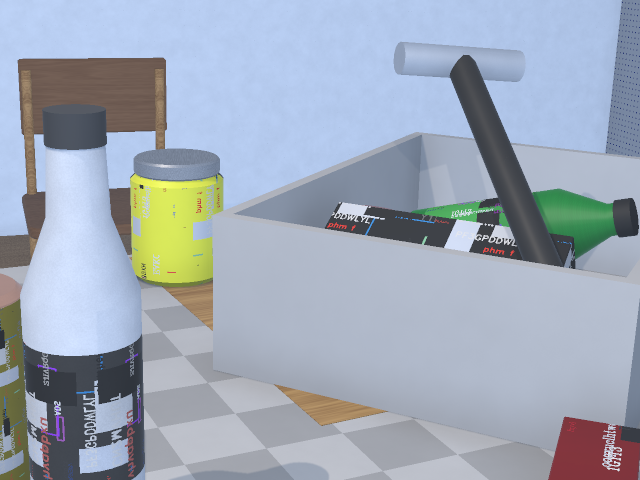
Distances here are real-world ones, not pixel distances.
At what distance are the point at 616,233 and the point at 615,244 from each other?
207 millimetres

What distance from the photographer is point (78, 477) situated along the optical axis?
0.522 meters

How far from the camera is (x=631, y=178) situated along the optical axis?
3.242 feet

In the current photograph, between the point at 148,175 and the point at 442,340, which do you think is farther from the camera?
the point at 148,175

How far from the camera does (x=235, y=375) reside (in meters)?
0.768

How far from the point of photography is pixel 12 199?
4186 millimetres

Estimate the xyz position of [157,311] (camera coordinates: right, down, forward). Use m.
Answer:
(-0.140, 0.062, 0.892)

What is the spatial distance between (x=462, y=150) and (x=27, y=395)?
0.632 m

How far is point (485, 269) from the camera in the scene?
2.158 feet

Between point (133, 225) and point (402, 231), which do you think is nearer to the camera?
point (402, 231)

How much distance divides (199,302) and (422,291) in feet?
0.961

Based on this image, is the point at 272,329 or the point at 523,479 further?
the point at 272,329

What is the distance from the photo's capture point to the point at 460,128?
472.8 cm

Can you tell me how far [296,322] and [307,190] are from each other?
0.155 meters

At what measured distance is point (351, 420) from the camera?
2.301 ft

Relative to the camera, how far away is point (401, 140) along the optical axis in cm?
103.8

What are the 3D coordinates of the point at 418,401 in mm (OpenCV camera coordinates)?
(67, 110, 703)
